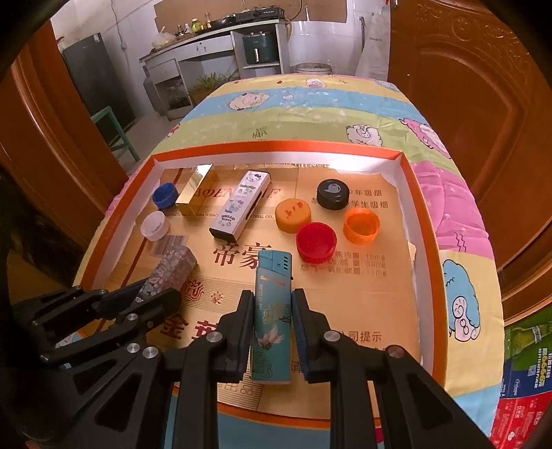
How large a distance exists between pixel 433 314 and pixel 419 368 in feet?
0.246

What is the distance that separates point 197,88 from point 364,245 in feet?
6.458

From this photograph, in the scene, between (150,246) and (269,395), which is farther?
(150,246)

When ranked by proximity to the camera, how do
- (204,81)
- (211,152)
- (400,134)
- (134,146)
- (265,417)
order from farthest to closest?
1. (134,146)
2. (204,81)
3. (400,134)
4. (211,152)
5. (265,417)

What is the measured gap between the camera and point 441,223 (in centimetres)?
16.1

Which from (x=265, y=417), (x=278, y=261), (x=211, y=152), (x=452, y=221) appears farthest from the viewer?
(x=211, y=152)

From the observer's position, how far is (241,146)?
0.207m

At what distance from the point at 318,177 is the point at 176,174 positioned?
0.576ft

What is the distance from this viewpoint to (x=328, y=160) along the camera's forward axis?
0.667 feet

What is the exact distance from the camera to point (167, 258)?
14.8cm

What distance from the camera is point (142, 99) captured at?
5.785ft

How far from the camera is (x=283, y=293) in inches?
4.73

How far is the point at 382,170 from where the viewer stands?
19.2 centimetres

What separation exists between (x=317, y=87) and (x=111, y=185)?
17.39 inches

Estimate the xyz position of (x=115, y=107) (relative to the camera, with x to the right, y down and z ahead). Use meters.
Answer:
(-1.863, -1.565, 1.578)

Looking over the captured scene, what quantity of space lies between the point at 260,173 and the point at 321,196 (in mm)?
64

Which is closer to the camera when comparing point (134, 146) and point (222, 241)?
point (222, 241)

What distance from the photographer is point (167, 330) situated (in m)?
0.133

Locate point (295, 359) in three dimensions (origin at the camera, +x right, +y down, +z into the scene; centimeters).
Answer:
(1.3, 7.3, 11.6)

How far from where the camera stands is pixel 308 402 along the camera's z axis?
0.322 feet

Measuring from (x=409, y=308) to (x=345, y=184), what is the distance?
119 mm

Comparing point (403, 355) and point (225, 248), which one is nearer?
point (403, 355)

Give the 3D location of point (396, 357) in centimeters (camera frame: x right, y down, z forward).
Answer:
(4.6, 4.4, 6.1)
